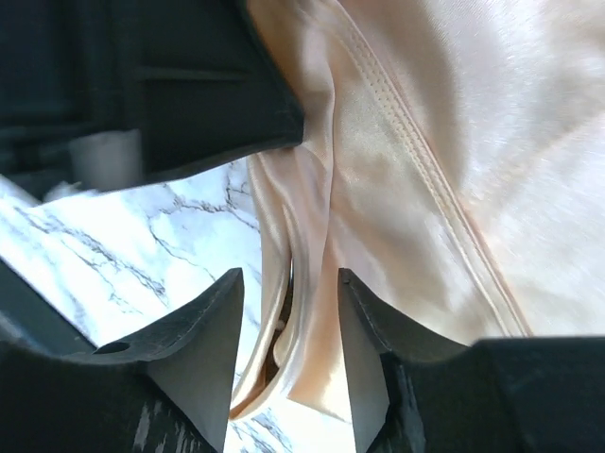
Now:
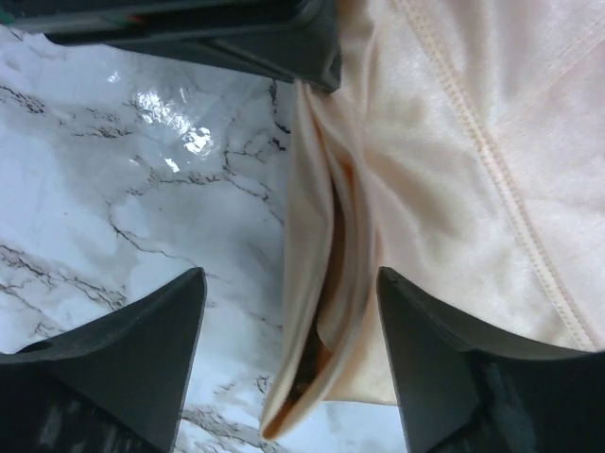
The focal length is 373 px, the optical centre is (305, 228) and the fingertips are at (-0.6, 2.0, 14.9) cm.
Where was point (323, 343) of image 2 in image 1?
[275, 359]
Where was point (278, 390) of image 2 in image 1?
[245, 379]
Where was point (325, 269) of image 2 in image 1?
[284, 293]
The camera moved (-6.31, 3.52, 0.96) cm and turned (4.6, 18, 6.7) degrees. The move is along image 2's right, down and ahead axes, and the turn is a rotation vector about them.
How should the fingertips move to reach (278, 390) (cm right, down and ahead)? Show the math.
Same point in image 1: (245, 379)
Lens distortion: small
Corrected for the turn = (245, 379) rotated by (-4.6, -18, -6.7) degrees = (133, 448)
Parallax in x = 133 - 278 = -145 px
Pixels from centre = 133 - 305 = -172 px
Depth = (focal length * move right - pixels from centre * move ahead) / parallax = (373 * (-6.31) - (-172) * 0.96) / (-145) = (-2353.63 - (-165.12)) / (-145) = -2188.51 / (-145) = 15.1 cm
Right of the camera = (x - centre x) * depth / focal length = (278 - 305) * 15.1 / 373 = -1.1 cm
Down from the camera = (y - centre y) * depth / focal length = (390 - 228) * 15.1 / 373 = 6.6 cm
From the fingertips = (right, down, depth) - fingertips = (-1.1, 6.6, 15.1) - (-0.6, 2.0, 14.9) = (-0.5, 4.6, 0.2) cm
Is that point where the fingertips would close? no
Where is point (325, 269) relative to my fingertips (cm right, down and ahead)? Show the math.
Same point in image 1: (284, 293)
Lens distortion: small
Corrected for the turn = (284, 293) rotated by (-4.6, -18, -6.7) degrees = (169, 340)
Parallax in x = 169 - 325 = -156 px
Pixels from centre = 169 - 305 = -136 px
Depth = (focal length * move right - pixels from centre * move ahead) / parallax = (373 * (-6.31) - (-136) * 0.96) / (-156) = (-2353.63 - (-130.56)) / (-156) = -2223.07 / (-156) = 14.3 cm
Right of the camera = (x - centre x) * depth / focal length = (325 - 305) * 14.3 / 373 = 0.8 cm
Down from the camera = (y - centre y) * depth / focal length = (269 - 228) * 14.3 / 373 = 1.6 cm
From the fingertips = (right, down, depth) - fingertips = (0.8, 1.6, 14.3) - (-0.6, 2.0, 14.9) = (1.4, -0.4, -0.6) cm
Is that point where the fingertips would close? yes
